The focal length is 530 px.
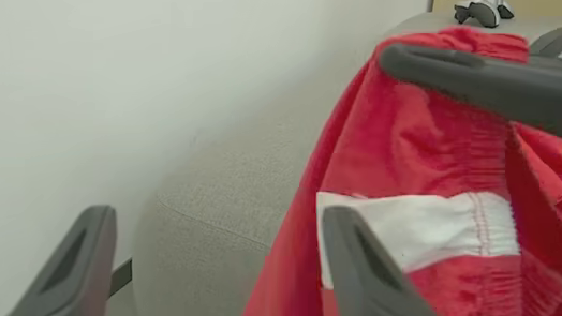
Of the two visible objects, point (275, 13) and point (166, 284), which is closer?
point (166, 284)

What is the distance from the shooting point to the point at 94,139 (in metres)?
0.882

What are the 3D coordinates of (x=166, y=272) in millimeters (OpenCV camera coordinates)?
(-149, 150, 666)

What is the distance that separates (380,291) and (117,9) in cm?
86.1

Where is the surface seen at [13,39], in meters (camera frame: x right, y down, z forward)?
(-0.380, -0.171, 0.713)

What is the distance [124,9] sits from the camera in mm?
867

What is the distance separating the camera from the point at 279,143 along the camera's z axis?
0.755 meters

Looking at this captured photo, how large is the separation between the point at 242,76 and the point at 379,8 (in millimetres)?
718

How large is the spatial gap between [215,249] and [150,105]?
0.444 meters

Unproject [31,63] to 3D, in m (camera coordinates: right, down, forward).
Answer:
(-0.370, -0.142, 0.747)

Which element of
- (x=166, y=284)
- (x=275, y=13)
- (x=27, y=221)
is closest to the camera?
(x=166, y=284)

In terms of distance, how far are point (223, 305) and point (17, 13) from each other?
1.626ft

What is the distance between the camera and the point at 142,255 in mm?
708

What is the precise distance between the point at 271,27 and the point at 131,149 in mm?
478

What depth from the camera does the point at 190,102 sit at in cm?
106.7

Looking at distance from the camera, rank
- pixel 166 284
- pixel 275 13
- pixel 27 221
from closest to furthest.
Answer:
1. pixel 166 284
2. pixel 27 221
3. pixel 275 13

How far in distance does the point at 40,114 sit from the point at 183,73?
0.323 metres

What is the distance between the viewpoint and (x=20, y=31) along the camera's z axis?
71.9 cm

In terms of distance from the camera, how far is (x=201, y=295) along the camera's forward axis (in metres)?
0.639

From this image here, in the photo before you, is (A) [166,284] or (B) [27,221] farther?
(B) [27,221]

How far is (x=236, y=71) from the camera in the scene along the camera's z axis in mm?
1171

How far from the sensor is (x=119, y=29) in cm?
86.6
